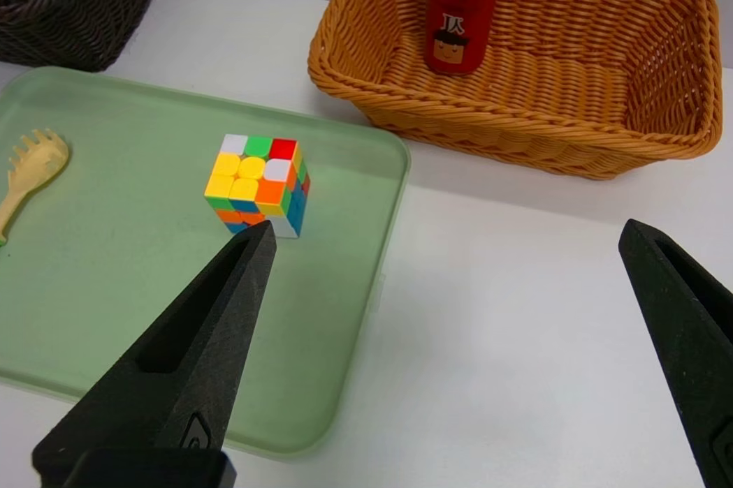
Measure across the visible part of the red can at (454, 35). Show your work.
Physical span ≈ 5.4 cm
Edges: (425, 34), (488, 37)
Apparent span = sqrt((488 - 425)^2 + (37 - 34)^2) = 63 px
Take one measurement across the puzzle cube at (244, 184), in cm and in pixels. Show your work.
Physical span ≈ 7.5 cm
Edges: (208, 181), (308, 190)
Apparent span = sqrt((308 - 208)^2 + (190 - 181)^2) = 100 px
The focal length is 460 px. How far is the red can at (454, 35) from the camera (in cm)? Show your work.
Distance from the camera = focal length * physical span / apparent span = 460 * 5.4 / 63 = 39.4 cm
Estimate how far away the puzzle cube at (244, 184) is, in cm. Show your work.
Distance from the camera = focal length * physical span / apparent span = 460 * 7.5 / 100 = 34.5 cm
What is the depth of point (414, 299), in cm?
34.4
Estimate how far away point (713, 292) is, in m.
0.091
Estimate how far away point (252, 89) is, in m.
0.431
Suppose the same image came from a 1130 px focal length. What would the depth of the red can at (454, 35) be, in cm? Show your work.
Distance from the camera = focal length * physical span / apparent span = 1130 * 5.4 / 63 = 96.9 cm
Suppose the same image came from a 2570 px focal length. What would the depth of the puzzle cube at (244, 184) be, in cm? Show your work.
Distance from the camera = focal length * physical span / apparent span = 2570 * 7.5 / 100 = 192.8 cm
